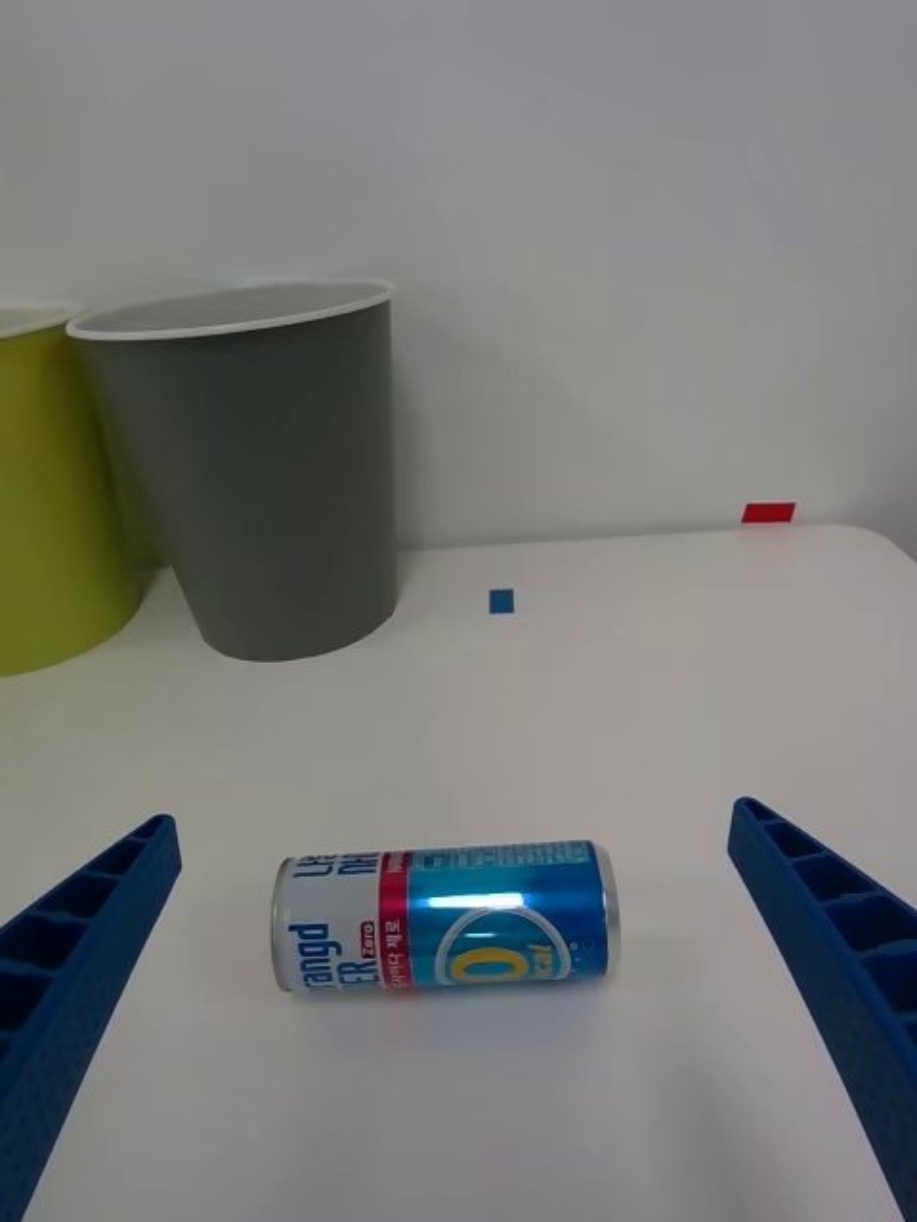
For a two-finger grasp, how wide is the can?

5.1 cm

Estimate the actual length of the can.

13.3 cm

camera to the can distance pls

28.6 cm

